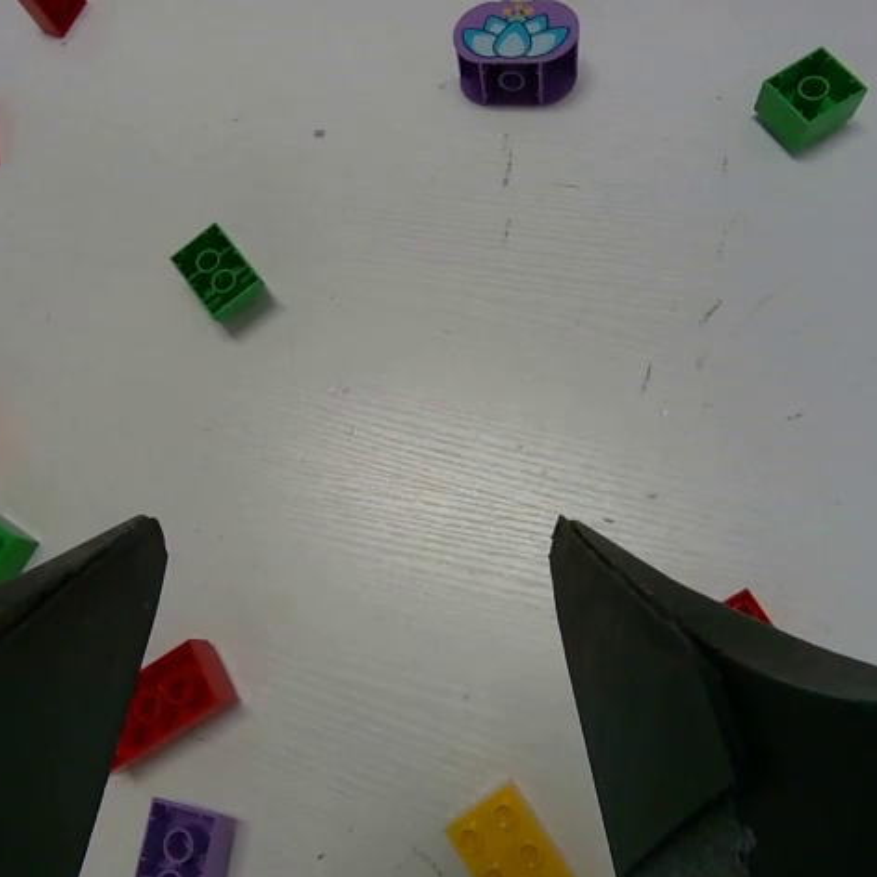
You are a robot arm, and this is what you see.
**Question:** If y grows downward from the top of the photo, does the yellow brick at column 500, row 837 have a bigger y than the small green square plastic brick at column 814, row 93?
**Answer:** yes

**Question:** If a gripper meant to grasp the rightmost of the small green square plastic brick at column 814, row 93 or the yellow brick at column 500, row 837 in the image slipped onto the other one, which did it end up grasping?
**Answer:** the yellow brick

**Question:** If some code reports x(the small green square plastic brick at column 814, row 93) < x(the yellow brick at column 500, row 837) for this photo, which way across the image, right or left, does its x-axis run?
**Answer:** left

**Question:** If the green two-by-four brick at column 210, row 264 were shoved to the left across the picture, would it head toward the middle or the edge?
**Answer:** the edge

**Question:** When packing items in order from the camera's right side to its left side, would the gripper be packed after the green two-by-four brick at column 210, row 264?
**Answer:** no

